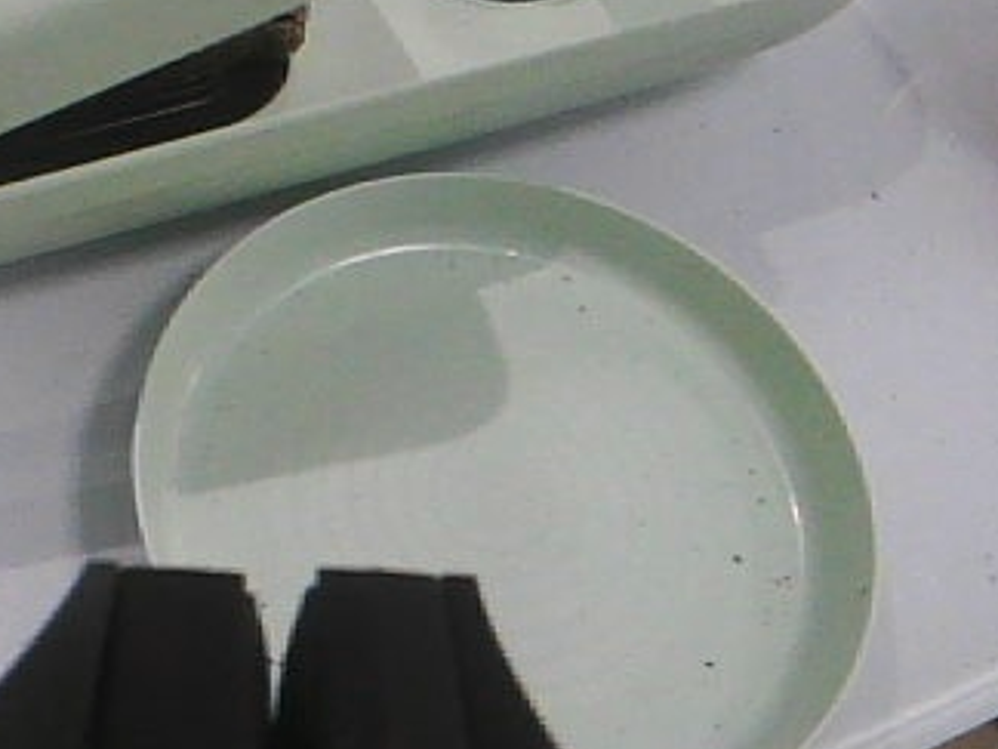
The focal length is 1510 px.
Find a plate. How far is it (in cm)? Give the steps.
Pixel: (497, 380)
Opposite edges: (194, 289), (857, 650)
Apparent size = √((857 - 194)² + (650 - 289)²) = 755 px
Actual size ≈ 18.5 cm
Distance = focal length × actual size / apparent size = 1510 × 18.5 / 755 = 37.0 cm
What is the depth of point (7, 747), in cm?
8.9
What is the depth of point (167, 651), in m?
0.10
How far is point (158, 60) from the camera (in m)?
0.34
